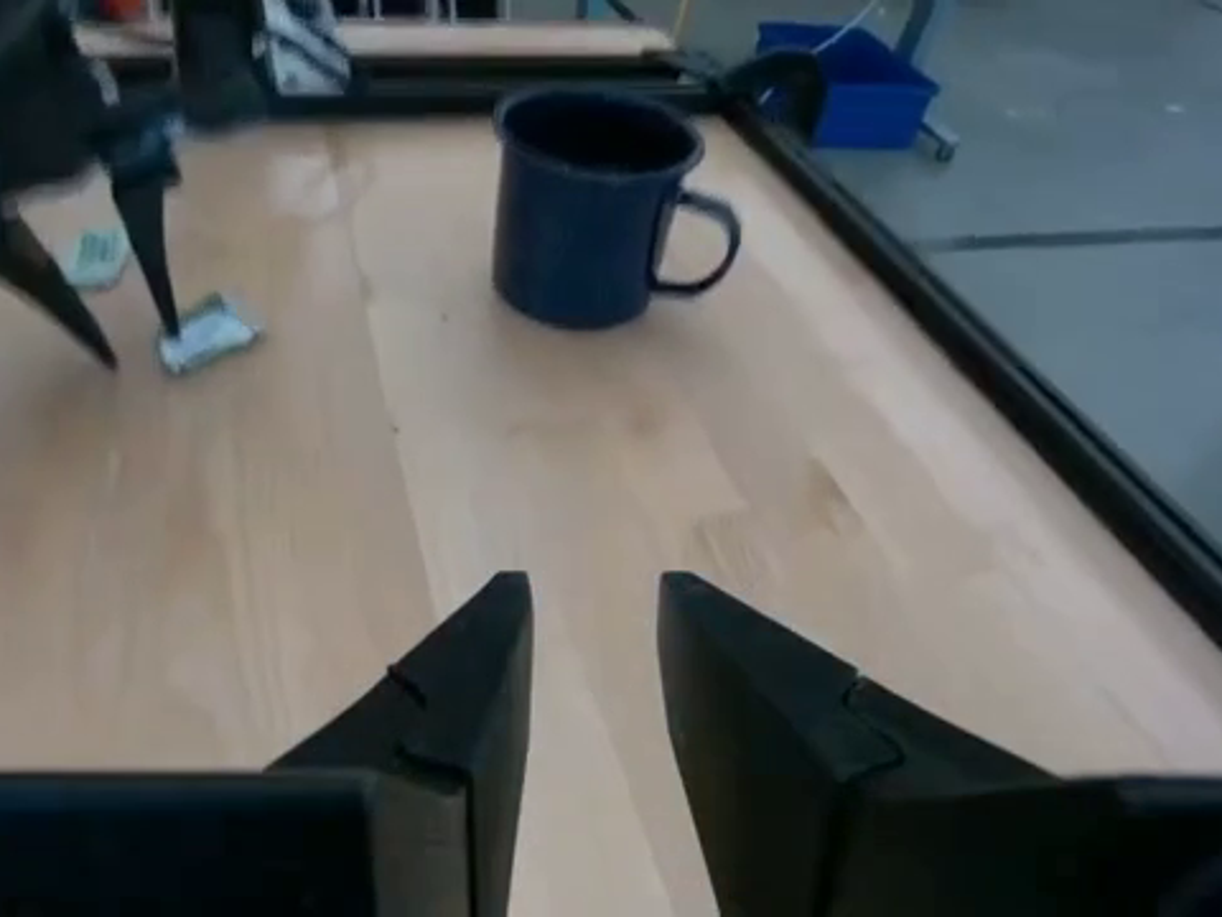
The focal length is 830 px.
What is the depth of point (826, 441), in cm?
38.3
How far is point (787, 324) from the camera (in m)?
0.445
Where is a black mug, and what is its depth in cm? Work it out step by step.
Position in the image: (599, 149)
Opposite edges: (497, 208), (731, 208)
Size in the image = 731 - 497 = 234 px
Real size ≈ 11.5 cm
Distance from the camera = focal length × real size / size in the image = 830 × 11.5 / 234 = 40.8 cm
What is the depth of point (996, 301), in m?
2.012
